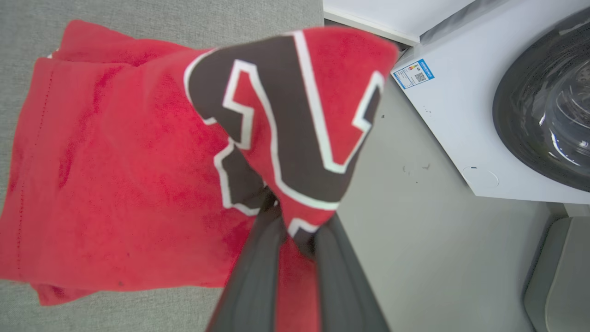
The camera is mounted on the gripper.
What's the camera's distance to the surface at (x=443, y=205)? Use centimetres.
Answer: The depth is 70 centimetres.
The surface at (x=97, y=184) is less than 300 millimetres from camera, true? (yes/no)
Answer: yes
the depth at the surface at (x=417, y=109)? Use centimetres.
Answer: Estimated at 67 centimetres.
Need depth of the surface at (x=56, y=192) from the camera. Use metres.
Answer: About 0.13 metres from the camera.
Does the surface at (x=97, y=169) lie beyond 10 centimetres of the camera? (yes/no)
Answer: yes
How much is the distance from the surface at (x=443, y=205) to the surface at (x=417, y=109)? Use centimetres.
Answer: Around 31 centimetres.
